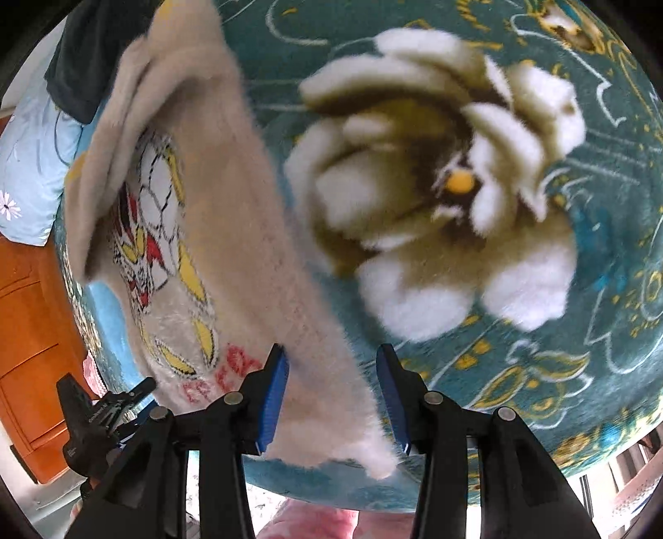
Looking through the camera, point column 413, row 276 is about 11.0cm away.
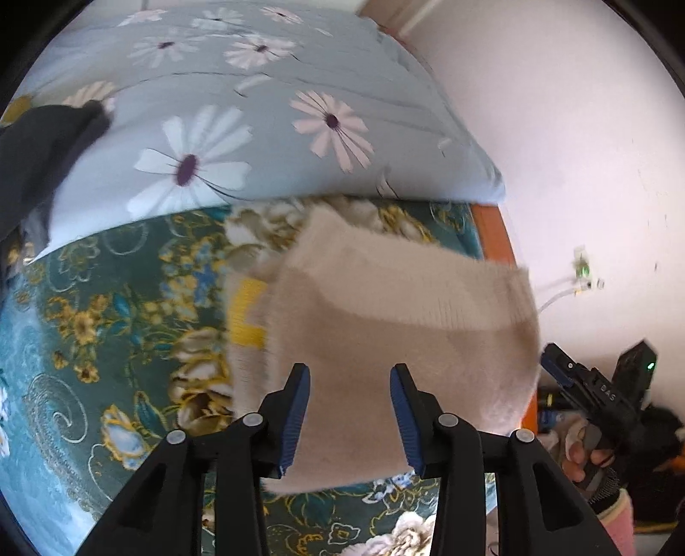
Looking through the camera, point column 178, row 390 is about 25.9cm away.
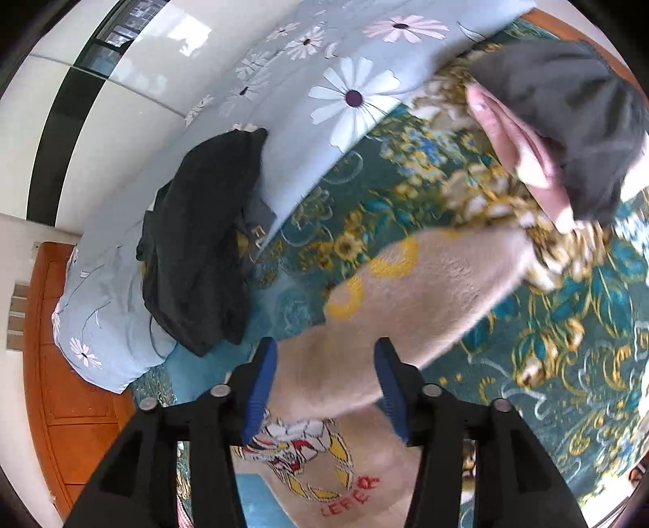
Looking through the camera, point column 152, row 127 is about 48.3cm away.
